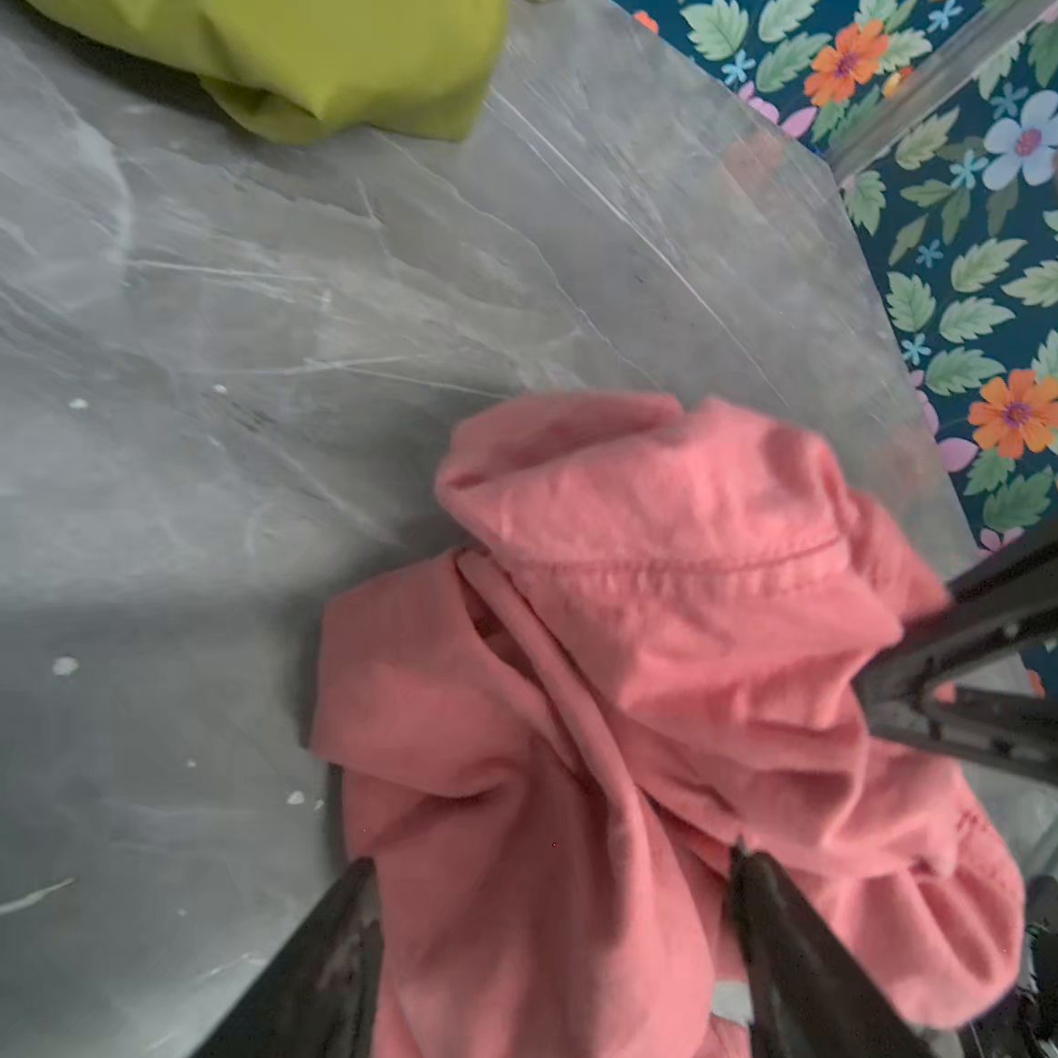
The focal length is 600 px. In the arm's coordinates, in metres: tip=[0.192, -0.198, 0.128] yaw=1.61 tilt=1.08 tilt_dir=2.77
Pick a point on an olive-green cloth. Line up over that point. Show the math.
Olive-green cloth: pixel (309, 63)
Going straight down, the gripper lands at: (320, 890)
Error right in the image: about -0.065 m
Error up in the image: about 0.206 m
Image right, in the arm's axes = (cos(yaw), sin(yaw)) = (cos(1.61), sin(1.61)) = (-0.039, 0.999)
Image up, in the arm's axes = (-sin(yaw), cos(yaw)) = (-0.999, -0.039)
Move = error right * image right + error up * image up = -0.065 * (-0.039, 0.999) + 0.206 * (-0.999, -0.039) = (-0.203, -0.073) m
Target = tip + move = (0.192, -0.198) + (-0.203, -0.073) = (-0.011, -0.271) m
Length of the move = sqrt((-0.203)^2 + (-0.073)^2) = 0.216 m
Lined up already (within 0.02 m)? 0.216 >= 0.02, so no
